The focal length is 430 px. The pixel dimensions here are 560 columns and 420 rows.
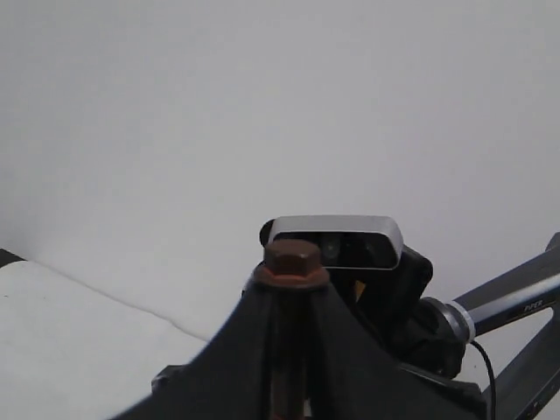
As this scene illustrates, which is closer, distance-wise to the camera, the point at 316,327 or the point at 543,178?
the point at 316,327

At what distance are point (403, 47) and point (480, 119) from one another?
0.509ft

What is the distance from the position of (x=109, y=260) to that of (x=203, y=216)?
194 millimetres

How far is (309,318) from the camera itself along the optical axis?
105 mm

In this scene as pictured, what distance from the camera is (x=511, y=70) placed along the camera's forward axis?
2.049 feet

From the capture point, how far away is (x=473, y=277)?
2.262 ft

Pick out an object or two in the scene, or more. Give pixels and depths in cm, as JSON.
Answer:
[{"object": "bolt", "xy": [297, 264], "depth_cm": 10.9}]

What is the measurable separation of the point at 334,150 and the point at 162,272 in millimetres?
374

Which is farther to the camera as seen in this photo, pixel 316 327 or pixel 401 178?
pixel 401 178

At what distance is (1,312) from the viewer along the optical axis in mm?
624

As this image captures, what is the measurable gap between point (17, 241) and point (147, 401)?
0.854m

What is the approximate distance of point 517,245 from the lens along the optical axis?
667mm

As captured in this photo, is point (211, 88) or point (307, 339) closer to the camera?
point (307, 339)

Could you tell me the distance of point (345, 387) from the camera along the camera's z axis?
0.070 m

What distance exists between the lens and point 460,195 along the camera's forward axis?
664mm

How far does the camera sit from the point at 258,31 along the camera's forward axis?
2.182ft

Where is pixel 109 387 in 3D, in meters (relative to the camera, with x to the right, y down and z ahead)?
(-0.225, 0.258, 0.575)

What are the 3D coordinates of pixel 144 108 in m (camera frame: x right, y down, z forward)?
(-0.226, -0.138, 0.721)
